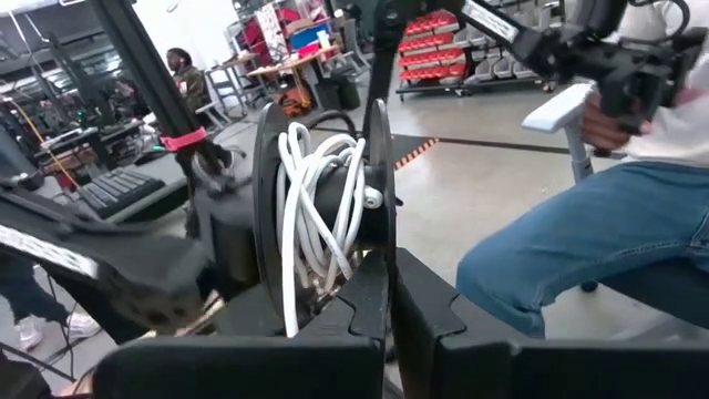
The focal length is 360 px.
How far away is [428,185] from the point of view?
227.6cm

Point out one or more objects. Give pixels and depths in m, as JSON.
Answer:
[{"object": "black reel", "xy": [380, 177], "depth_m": 0.120}]

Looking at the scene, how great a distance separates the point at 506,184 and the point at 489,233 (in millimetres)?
434

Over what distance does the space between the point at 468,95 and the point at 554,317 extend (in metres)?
2.678

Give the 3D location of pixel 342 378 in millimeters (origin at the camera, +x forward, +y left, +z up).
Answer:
(34, 1, -17)

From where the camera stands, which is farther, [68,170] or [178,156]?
[68,170]

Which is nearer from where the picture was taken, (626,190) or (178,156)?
(178,156)

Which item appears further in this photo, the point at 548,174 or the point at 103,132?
the point at 103,132

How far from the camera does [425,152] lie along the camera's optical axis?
2.706 meters

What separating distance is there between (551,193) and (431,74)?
2.226m

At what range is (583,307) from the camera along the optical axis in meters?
1.224

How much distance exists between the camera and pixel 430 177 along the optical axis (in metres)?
2.350

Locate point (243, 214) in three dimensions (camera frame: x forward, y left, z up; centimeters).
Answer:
(25.0, 8.0, -0.8)

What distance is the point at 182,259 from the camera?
301mm

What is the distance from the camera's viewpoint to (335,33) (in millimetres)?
4689

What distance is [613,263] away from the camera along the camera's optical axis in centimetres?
52.2

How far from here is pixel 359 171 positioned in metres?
0.120

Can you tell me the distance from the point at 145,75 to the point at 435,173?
2085 millimetres
